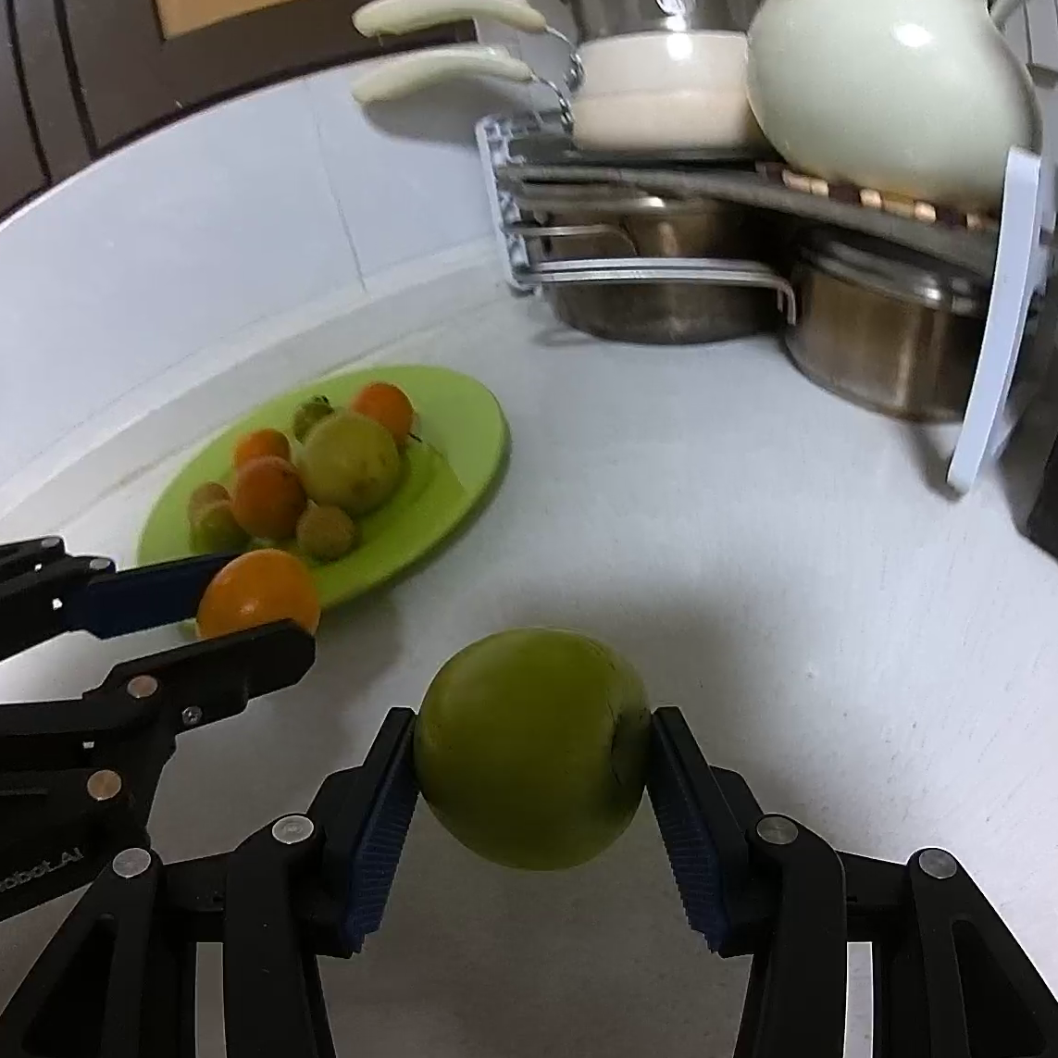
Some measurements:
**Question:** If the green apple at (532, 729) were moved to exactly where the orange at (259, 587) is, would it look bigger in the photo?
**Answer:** no

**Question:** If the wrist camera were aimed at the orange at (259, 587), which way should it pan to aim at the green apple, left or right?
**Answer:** right

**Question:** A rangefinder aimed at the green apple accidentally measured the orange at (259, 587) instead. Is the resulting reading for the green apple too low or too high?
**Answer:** too high

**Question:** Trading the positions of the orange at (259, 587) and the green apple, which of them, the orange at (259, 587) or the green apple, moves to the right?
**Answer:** the orange

